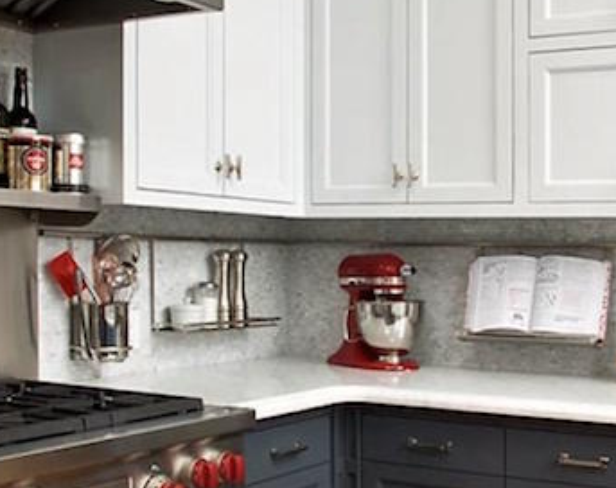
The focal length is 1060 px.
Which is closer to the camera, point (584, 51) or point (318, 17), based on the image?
point (584, 51)

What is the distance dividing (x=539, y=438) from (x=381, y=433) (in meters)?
0.45

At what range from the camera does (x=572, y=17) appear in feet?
9.22

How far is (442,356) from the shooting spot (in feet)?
11.0

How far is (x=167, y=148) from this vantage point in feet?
9.19

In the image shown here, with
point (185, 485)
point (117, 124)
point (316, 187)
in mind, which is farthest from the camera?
point (316, 187)

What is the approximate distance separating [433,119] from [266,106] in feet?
1.60

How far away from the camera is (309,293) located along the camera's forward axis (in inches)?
145

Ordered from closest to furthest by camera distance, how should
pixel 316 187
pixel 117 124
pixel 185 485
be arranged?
pixel 185 485, pixel 117 124, pixel 316 187

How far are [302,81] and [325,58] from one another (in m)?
0.10

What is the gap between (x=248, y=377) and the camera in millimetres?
3071

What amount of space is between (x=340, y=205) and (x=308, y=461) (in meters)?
0.85

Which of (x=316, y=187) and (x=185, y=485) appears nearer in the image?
(x=185, y=485)

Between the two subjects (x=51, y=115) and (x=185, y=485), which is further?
(x=51, y=115)

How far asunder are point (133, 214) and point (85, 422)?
1.06m

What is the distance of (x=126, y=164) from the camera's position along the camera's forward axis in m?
2.69

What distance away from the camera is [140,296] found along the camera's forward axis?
10.4 ft

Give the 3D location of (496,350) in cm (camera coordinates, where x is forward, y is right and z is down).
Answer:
(325, 58, 33)

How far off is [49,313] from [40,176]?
0.42 m

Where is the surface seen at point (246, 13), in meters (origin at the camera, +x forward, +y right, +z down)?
(3.08, -0.17, -0.65)

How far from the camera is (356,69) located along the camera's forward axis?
3.23 m

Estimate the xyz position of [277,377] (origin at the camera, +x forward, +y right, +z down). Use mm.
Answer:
(3044, -81, 379)

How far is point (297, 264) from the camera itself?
372cm
